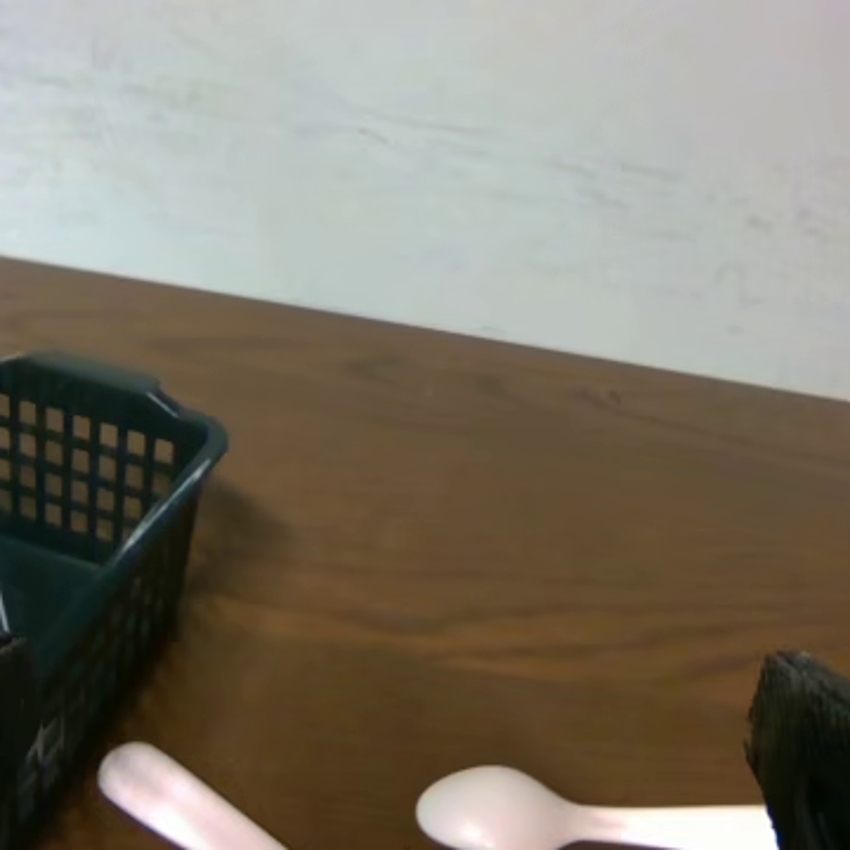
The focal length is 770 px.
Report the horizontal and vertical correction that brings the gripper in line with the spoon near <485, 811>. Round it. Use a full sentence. The end effector points straight at the spoon near <485, 811> after shifting 3 centimeters right and 16 centimeters down.
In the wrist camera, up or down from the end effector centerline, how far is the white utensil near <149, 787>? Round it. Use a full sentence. On the wrist cam picture, the white utensil near <149, 787> is away from where the fingers aim, vertically, by 15 centimeters down.
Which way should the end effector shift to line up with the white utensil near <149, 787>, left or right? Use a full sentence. With respect to the fingers, the white utensil near <149, 787> is located on the left.
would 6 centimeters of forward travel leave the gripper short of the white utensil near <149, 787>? Yes.
